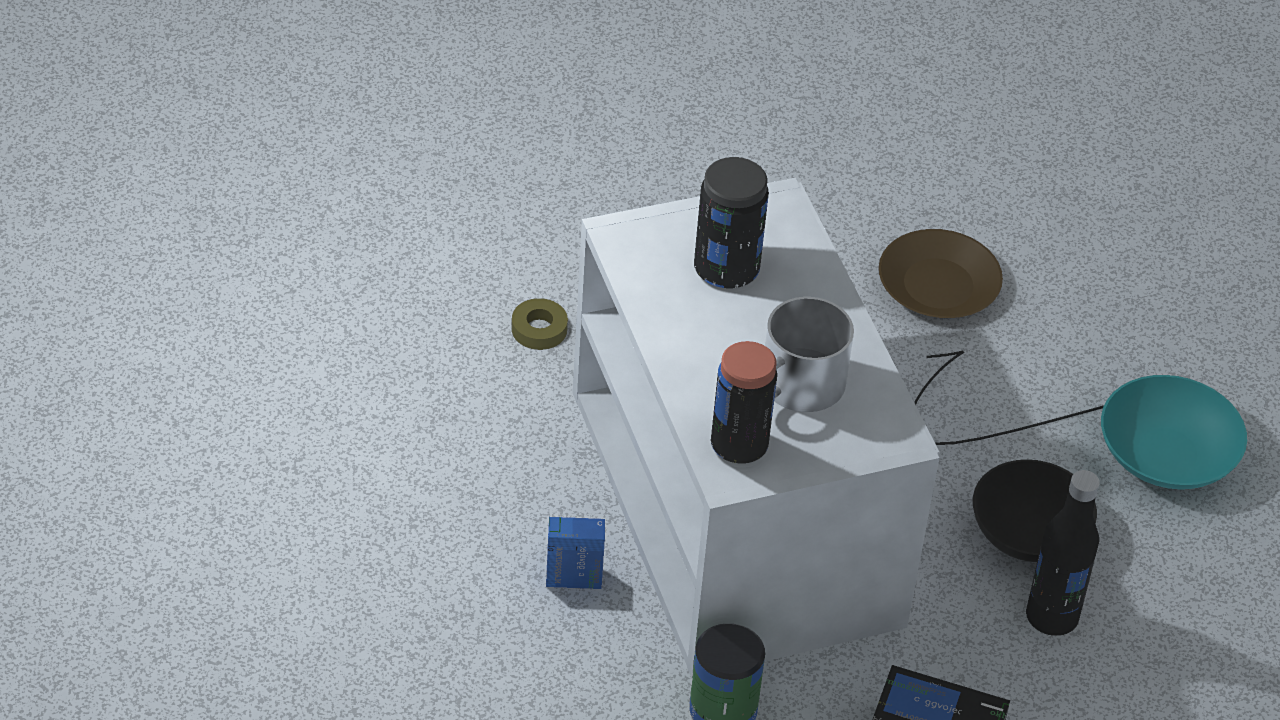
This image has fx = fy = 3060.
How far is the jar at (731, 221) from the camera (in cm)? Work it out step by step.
Actual span ≈ 14.8 cm
Endpoints: (725, 287), (737, 157)
Span in the image = √((737 - 725)² + (287 - 157)²) = 131 px
Distance = focal length · actual span / span in the image = 3060 · 14.8 / 131 = 345.7 cm
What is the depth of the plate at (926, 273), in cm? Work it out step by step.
Actual span ≈ 15.1 cm
Endpoints: (879, 273), (1001, 273)
Span in the image = 1001 - 879 = 122 px
Distance = focal length · actual span / span in the image = 3060 · 15.1 / 122 = 378.7 cm
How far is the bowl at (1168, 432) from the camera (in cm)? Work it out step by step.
Actual span ≈ 16.6 cm
Endpoints: (1103, 432), (1246, 432)
Span in the image = 1246 - 1103 = 143 px
Distance = focal length · actual span / span in the image = 3060 · 16.6 / 143 = 355.2 cm
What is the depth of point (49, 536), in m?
3.425
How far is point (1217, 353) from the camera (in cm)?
371.2
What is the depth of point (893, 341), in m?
3.697
